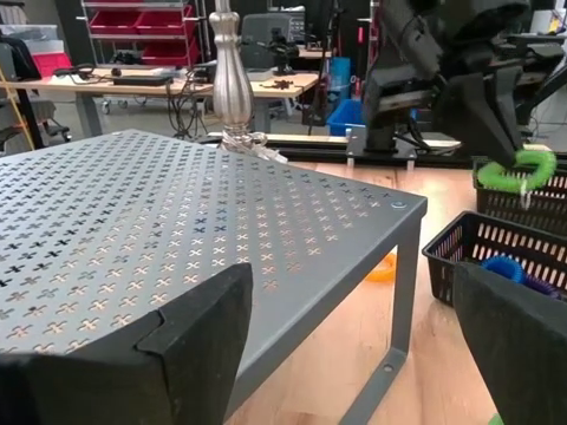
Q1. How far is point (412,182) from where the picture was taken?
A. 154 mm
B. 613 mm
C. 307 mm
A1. B. 613 mm

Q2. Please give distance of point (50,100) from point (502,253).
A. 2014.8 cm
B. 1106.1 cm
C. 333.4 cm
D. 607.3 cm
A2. C. 333.4 cm

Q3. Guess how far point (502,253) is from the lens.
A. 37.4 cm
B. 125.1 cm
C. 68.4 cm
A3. A. 37.4 cm

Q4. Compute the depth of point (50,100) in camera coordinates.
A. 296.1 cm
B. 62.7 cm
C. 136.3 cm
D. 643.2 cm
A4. A. 296.1 cm

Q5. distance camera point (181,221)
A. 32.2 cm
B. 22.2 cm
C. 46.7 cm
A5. B. 22.2 cm

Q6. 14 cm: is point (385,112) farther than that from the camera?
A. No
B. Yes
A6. B. Yes

